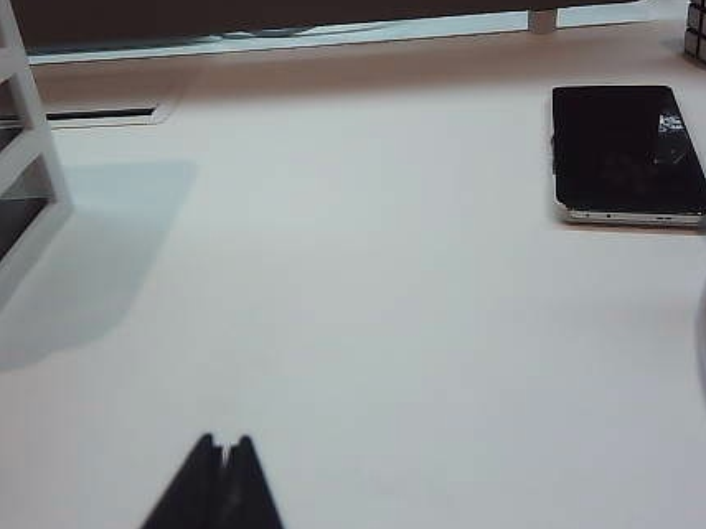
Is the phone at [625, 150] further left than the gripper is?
no
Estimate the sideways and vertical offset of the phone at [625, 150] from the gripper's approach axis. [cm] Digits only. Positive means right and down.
[19.6, 13.9]
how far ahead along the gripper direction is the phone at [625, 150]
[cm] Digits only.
32.9
